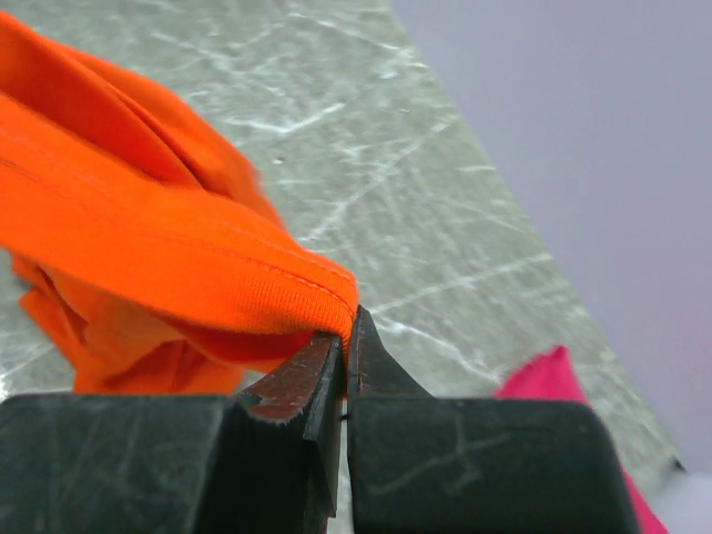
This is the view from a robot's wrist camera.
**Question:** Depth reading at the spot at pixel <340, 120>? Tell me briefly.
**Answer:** 54.9 cm or so.

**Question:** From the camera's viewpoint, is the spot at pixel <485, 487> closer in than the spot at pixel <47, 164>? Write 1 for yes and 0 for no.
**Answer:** 1

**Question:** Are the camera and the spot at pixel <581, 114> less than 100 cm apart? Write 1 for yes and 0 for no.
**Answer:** 1

